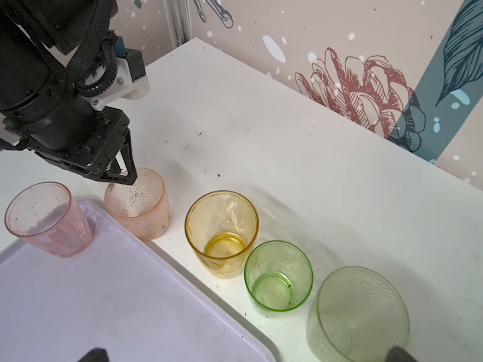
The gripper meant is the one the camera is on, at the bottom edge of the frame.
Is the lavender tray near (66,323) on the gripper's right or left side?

Left.

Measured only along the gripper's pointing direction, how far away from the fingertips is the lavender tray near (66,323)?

180 millimetres.

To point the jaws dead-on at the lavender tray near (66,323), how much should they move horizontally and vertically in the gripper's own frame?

Left 217 millimetres, down 189 millimetres.

